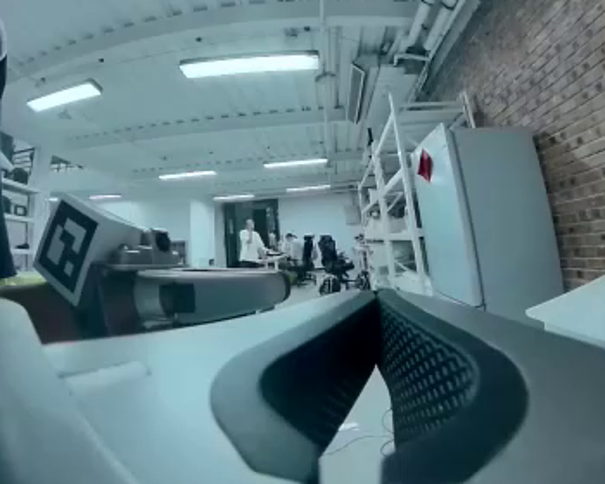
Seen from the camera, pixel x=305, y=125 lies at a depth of 3.43 m.
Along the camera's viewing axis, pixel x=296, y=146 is 4.11 m out.
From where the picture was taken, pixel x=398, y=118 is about 1.50 m away.
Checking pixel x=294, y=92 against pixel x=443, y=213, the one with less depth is pixel x=443, y=213.
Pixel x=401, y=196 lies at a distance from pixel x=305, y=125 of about 2.02 m.
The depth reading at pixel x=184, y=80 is 2.64 m.
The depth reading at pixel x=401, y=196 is 2.07 m.
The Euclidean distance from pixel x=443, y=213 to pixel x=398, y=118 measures 0.78 m.
